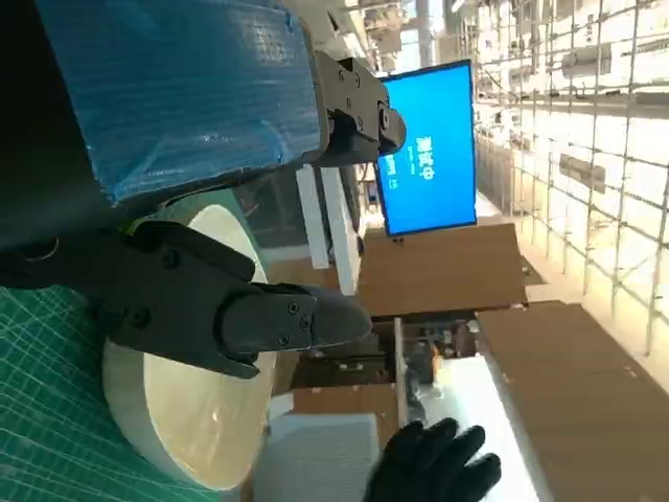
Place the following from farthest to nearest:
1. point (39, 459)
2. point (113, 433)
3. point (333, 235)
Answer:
point (333, 235)
point (113, 433)
point (39, 459)

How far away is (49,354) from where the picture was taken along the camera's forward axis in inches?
9.99

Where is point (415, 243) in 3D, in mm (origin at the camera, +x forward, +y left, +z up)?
(4356, -874, 111)

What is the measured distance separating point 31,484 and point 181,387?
5.82 inches

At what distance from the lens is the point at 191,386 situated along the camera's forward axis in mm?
394

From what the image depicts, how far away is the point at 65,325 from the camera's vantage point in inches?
10.52

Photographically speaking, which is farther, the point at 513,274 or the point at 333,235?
the point at 513,274

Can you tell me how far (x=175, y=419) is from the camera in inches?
14.14

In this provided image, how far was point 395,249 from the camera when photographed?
4.377 metres

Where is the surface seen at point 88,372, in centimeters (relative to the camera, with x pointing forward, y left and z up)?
(28.3, 17.0, -8.3)

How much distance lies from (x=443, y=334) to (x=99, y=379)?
11.765 feet

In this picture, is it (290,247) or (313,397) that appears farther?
(313,397)

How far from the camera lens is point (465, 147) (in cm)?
140.4

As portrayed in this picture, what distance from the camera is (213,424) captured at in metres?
0.414

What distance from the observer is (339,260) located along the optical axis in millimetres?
1439

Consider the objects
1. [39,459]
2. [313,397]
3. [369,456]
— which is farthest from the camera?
[313,397]

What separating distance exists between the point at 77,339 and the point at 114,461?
9.9 centimetres

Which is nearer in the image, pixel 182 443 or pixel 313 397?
pixel 182 443

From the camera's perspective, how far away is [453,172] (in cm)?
144.9

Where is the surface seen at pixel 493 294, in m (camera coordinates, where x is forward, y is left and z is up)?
(3.773, -1.484, -0.376)

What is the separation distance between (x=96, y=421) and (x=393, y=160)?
51.64 inches

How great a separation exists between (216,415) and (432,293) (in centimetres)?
369.8

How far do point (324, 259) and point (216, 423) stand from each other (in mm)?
1063
